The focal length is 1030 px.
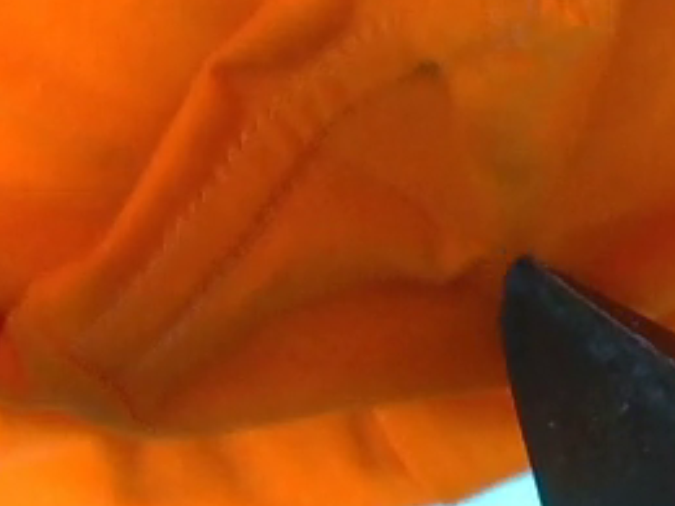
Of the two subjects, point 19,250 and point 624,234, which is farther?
point 19,250

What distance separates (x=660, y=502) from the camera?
4.10 inches

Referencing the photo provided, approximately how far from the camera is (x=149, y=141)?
0.477ft

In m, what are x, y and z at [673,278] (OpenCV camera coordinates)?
(0.041, 0.003, 0.133)

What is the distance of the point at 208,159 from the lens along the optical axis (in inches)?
5.26

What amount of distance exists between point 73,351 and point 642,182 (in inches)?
3.19

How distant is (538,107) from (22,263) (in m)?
0.082

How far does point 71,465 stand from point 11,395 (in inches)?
0.91

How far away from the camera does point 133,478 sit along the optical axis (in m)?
0.173

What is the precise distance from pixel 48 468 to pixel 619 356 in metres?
0.104

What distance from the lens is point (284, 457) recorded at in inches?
6.70

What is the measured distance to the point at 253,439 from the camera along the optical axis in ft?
0.556

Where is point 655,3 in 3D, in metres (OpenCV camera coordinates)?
(0.036, -0.029, 0.120)

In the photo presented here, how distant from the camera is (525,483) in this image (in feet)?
0.618

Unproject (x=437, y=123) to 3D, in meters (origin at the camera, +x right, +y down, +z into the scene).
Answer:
(0.012, -0.016, 0.126)

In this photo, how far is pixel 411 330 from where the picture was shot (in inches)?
5.76

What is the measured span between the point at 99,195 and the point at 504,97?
0.064 metres

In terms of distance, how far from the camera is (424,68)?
121 millimetres
